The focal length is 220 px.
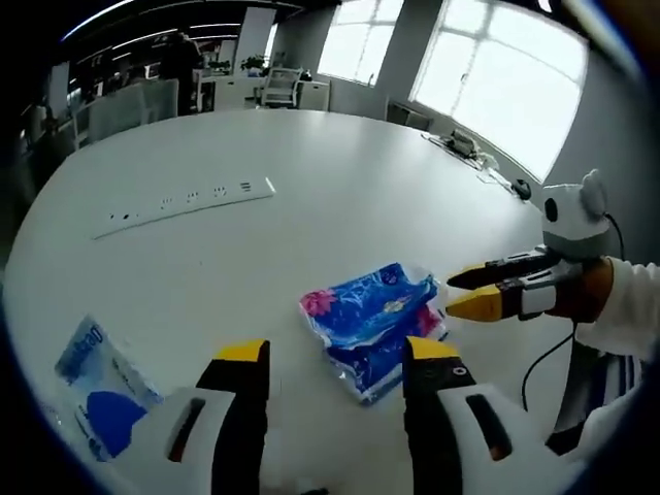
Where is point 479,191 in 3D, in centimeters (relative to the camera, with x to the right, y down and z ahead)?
(49.8, -18.8, 62.7)

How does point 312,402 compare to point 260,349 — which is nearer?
point 260,349

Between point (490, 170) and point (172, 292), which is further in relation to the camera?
point (490, 170)

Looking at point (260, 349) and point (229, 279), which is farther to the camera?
point (229, 279)

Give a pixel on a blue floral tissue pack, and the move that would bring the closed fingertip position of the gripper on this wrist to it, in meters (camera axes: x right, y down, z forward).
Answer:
(373,322), offset (0.035, 0.016, 0.054)

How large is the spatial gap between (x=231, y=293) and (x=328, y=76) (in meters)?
4.103

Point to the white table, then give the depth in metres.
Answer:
(309, 165), 0.400 metres

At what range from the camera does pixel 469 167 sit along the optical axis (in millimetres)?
870

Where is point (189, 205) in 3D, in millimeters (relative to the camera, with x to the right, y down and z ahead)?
(-203, -54, 247)

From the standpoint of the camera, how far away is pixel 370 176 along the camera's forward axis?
42.9 centimetres

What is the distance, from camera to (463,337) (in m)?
0.207

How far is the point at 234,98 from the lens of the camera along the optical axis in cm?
209.5

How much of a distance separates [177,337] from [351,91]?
355.2 cm

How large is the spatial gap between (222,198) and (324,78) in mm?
4062

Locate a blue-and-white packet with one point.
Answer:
[98,387]

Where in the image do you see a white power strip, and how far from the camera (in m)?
(186, 200), 0.253 m

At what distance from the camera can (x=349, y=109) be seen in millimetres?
2870

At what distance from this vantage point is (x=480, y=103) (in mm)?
1459

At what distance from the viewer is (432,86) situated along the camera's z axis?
5.890 feet

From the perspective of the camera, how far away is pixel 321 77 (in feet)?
10.283

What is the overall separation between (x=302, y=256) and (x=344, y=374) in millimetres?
136
